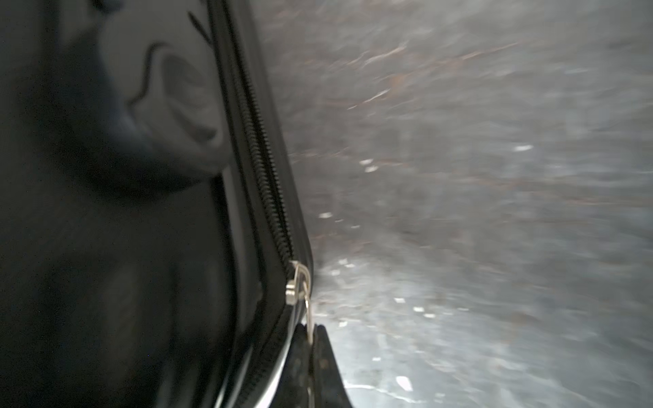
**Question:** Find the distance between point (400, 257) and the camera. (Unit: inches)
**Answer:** ~6.7 in.

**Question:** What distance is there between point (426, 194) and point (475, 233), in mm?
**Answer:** ~41 mm.

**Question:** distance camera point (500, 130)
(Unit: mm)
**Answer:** ~172 mm.

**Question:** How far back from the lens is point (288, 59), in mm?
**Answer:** ~226 mm.

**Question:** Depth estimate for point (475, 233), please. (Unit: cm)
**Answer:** ~16.3 cm.

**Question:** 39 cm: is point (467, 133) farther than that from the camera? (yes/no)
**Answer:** No.

